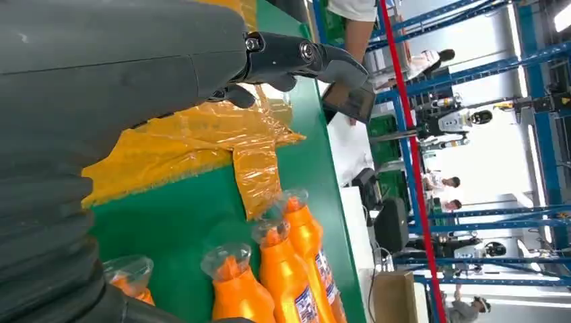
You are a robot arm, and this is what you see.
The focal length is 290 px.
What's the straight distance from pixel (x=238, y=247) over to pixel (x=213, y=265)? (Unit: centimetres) 3.8cm
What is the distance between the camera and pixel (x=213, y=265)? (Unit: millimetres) 343mm
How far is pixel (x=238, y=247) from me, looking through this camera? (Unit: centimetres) 37.0cm
